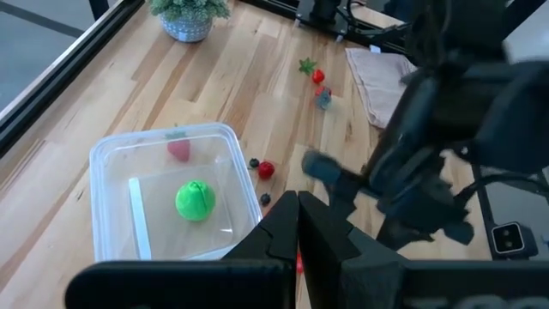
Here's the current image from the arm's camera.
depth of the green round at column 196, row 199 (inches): 13.8
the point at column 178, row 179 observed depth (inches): 15.5
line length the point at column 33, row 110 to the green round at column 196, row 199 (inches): 10.4
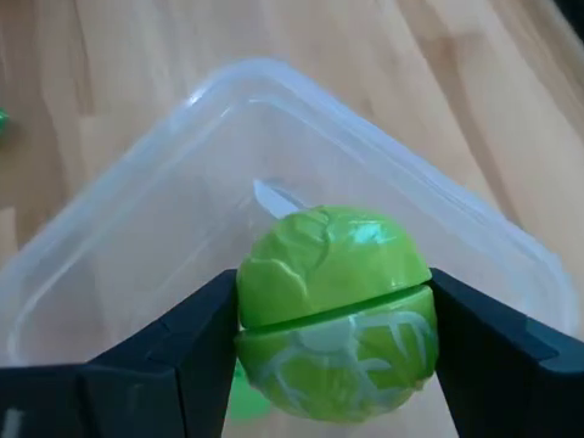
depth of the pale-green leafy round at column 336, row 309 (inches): 3.2
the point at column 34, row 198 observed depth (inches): 9.3
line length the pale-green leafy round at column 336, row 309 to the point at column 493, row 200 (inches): 6.9
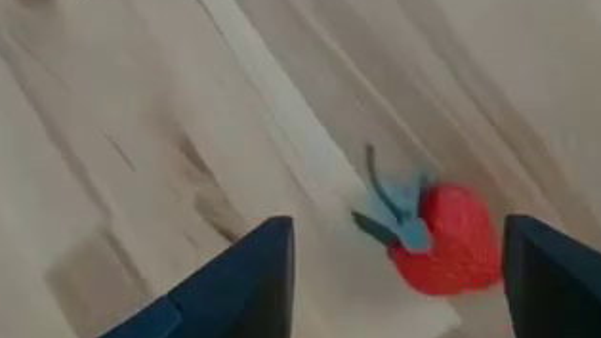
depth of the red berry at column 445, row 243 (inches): 6.9
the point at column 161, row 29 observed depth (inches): 9.0
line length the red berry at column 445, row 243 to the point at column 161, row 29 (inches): 5.1
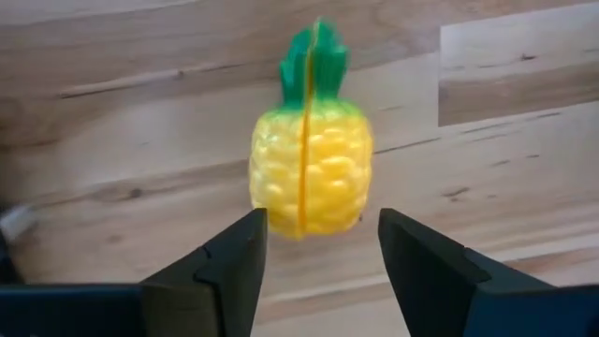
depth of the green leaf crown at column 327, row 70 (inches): 4.4
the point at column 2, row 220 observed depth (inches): 5.2
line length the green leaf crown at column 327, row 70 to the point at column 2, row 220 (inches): 6.0
